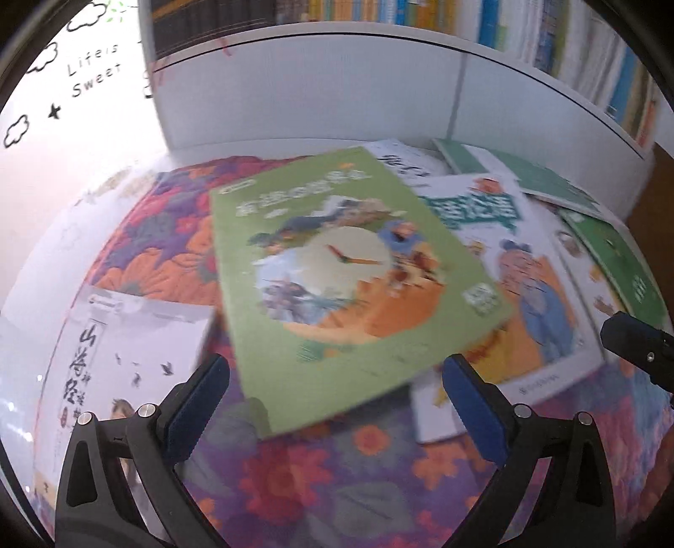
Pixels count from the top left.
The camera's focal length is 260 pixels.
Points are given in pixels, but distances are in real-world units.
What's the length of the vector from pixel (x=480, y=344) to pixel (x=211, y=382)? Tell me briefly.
Looks like 149mm.
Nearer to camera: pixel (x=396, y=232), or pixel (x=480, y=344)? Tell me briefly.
Pixel (x=480, y=344), by the look of it.
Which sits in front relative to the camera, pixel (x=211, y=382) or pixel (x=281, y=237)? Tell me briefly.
Looks like pixel (x=211, y=382).
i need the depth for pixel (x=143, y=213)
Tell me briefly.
Depth: 228mm.
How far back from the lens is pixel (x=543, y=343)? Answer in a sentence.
The depth is 132mm.
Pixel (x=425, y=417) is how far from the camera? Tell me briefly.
Roughly 118mm.
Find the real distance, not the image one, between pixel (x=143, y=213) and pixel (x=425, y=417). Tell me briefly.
About 324mm.
